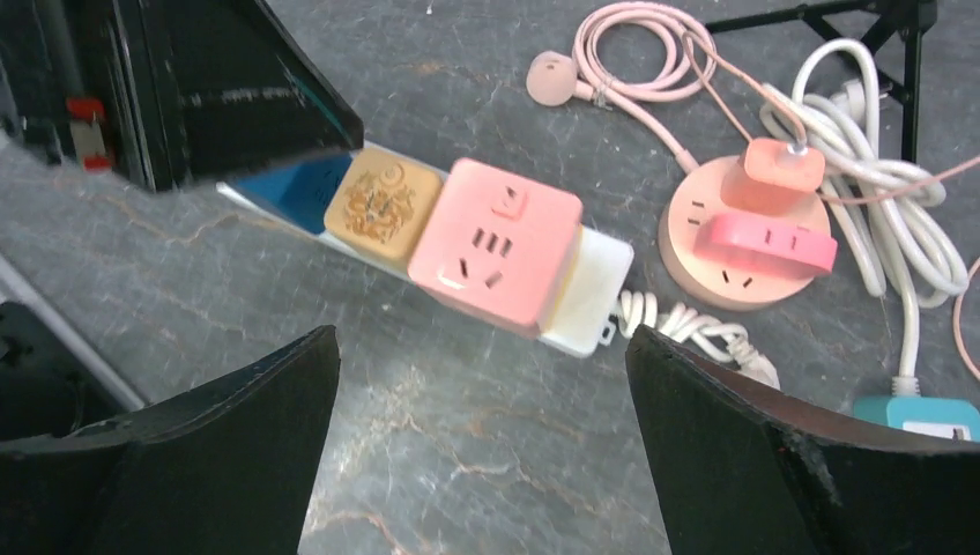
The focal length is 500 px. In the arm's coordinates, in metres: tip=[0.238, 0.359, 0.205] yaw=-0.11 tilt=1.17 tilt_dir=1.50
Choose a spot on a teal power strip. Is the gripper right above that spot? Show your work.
Teal power strip: pixel (937, 416)
Where the gripper would land: (516, 384)
Offset right in the picture: about 0.239 m
Offset up in the picture: about -0.023 m
Picture right, in the arm's axes = (cos(yaw), sin(yaw)) = (cos(-0.11), sin(-0.11)) = (0.994, -0.110)
Picture up, in the arm's axes = (-sin(yaw), cos(yaw)) = (0.110, 0.994)
Move = offset right * picture right + offset up * picture up = 0.239 * (0.994, -0.110) + (-0.023) * (0.110, 0.994) = (0.235, -0.049) m
New position = tip + move = (0.238, 0.359) + (0.235, -0.049) = (0.473, 0.310) m
Distance to move = sqrt(0.235^2 + (-0.049)^2) = 0.240 m
Lined up (within 0.02 m)? 0.240 >= 0.02, so no
